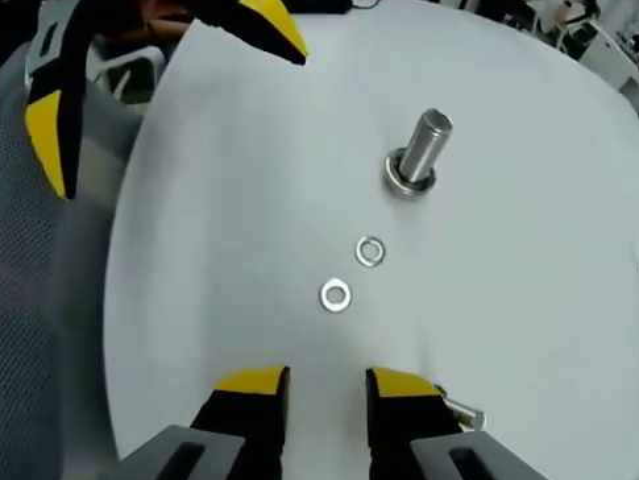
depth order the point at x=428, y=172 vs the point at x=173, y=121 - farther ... point at x=173, y=121
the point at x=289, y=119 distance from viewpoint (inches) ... 8.3
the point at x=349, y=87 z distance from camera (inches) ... 8.9
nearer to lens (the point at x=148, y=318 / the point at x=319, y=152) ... point at x=148, y=318
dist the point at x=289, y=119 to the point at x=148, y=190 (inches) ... 5.0
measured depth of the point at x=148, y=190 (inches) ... 7.4
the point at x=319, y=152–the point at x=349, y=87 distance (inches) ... 3.2
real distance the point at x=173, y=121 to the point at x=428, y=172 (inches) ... 8.5
